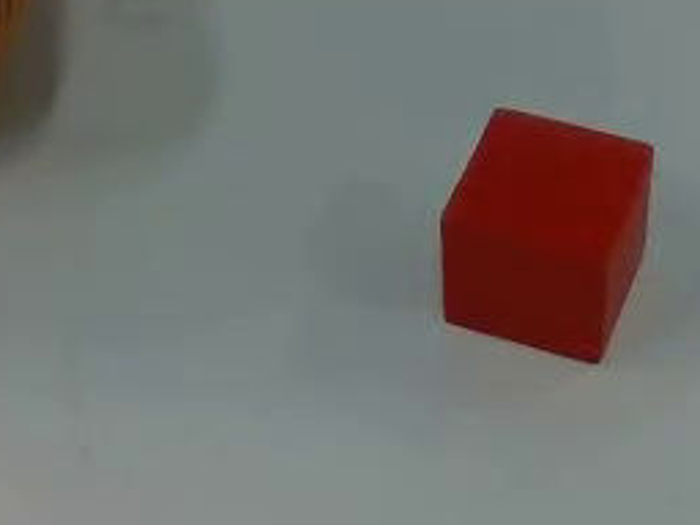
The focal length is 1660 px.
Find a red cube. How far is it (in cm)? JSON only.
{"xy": [545, 233], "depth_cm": 45.8}
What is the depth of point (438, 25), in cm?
59.0
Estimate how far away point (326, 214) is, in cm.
53.1
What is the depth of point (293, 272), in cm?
51.6
